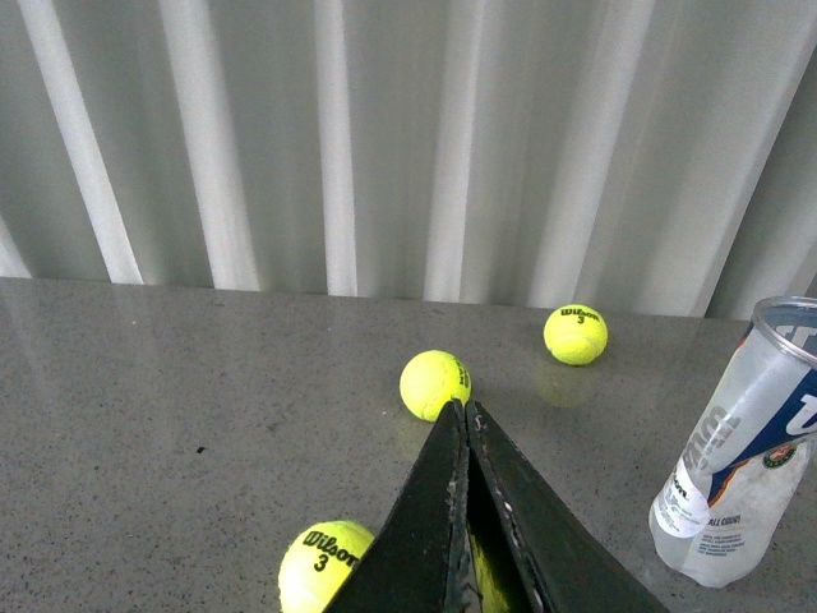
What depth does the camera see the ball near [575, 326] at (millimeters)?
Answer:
557 mm
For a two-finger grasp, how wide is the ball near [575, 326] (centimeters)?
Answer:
6.7 cm
